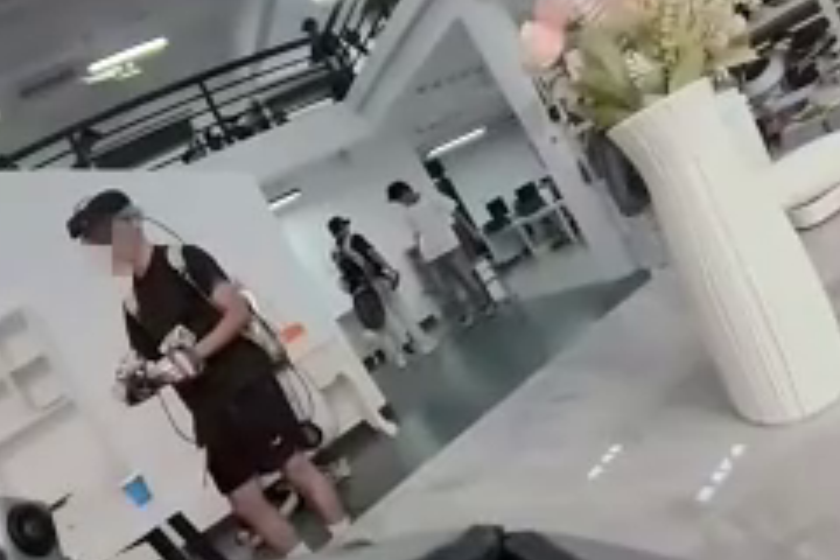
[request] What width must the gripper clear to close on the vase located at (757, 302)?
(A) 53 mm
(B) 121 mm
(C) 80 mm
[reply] C
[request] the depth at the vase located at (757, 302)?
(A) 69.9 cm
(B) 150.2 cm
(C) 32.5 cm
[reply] C
